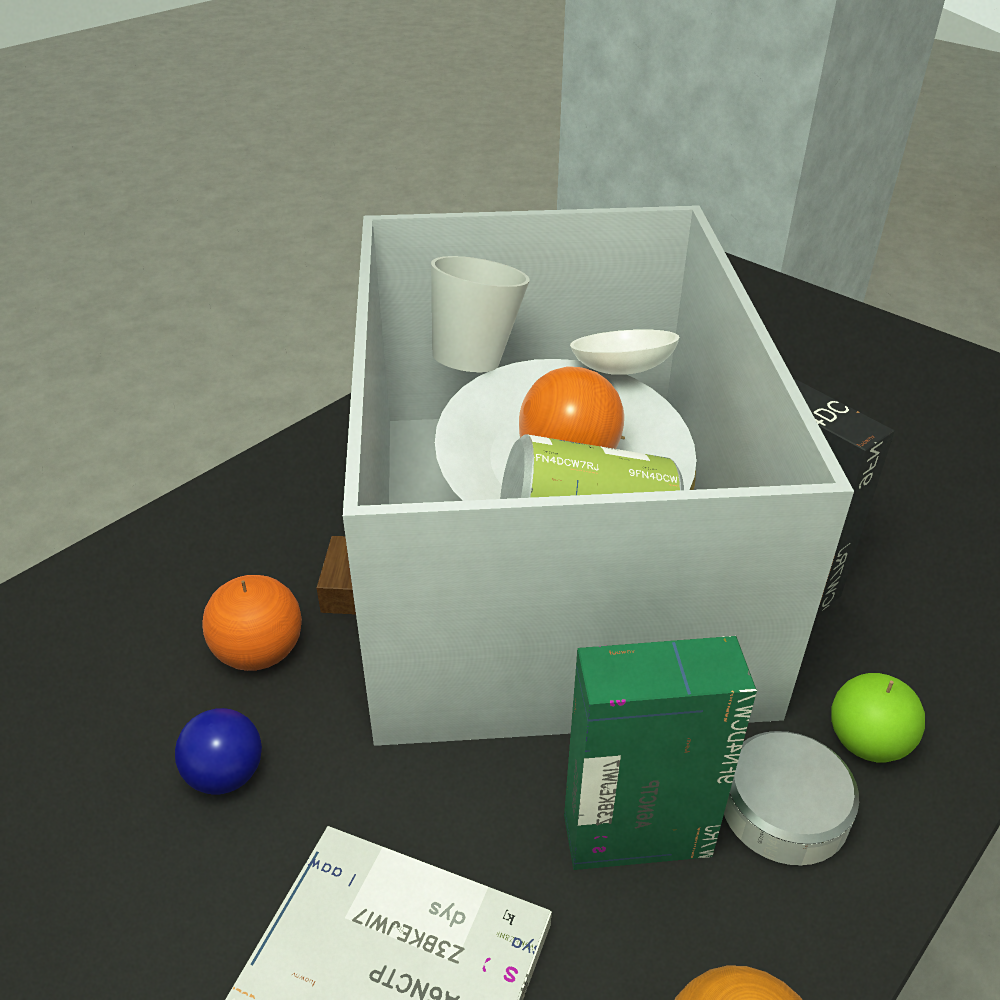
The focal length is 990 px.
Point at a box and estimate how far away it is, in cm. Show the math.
Position in the image: (654, 749)
Endpoints: (569, 759), (741, 746)
Size in pixels = sqrt((741 - 569)^2 + (759 - 746)^2) = 172 px
Real size: about 10.2 cm
Depth = focal length * real size / size in pixels = 990 * 10.2 / 172 = 58.7 cm
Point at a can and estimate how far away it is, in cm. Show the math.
Position in the image: (791, 799)
Endpoints: (777, 862), (810, 738)
Size in pixels = sqrt((810 - 777)^2 + (862 - 738)^2) = 128 px
Real size: about 8.6 cm
Depth = focal length * real size / size in pixels = 990 * 8.6 / 128 = 66.5 cm
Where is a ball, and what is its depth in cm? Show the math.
Position in the image: (218, 751)
Endpoints: (189, 722), (247, 780)
Size in pixels = sqrt((247 - 189)^2 + (780 - 722)^2) = 82 px
Real size: about 5.5 cm
Depth = focal length * real size / size in pixels = 990 * 5.5 / 82 = 66.4 cm
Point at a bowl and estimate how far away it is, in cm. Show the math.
Position in the image: (625, 343)
Endpoints: (573, 352), (672, 352)
Size in pixels = 672 - 573 = 99 px
Real size: about 7.9 cm
Depth = focal length * real size / size in pixels = 990 * 7.9 / 99 = 79.0 cm
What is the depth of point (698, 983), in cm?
52.1
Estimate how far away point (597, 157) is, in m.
2.152
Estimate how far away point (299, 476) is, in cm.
94.0
